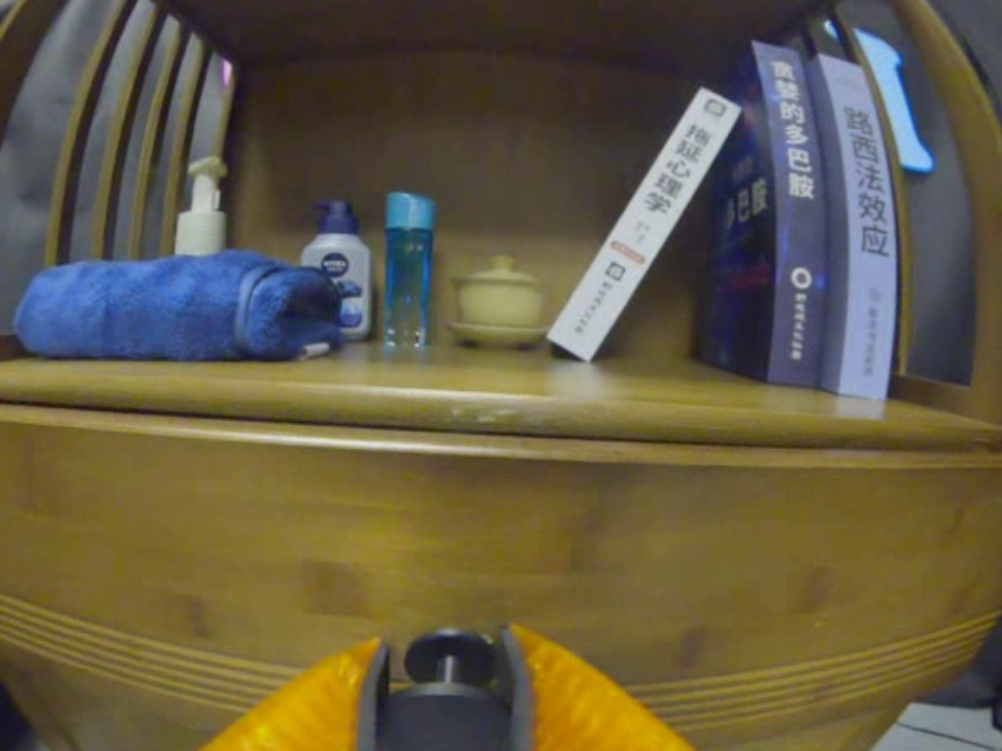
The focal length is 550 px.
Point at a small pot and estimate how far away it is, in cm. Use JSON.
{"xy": [500, 293], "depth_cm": 40.7}
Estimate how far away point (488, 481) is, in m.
0.15
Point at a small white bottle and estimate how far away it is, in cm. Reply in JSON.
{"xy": [337, 251], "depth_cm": 43.4}
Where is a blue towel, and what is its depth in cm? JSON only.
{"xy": [224, 306], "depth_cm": 23.8}
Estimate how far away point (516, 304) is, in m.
0.41
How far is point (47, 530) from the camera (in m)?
0.17
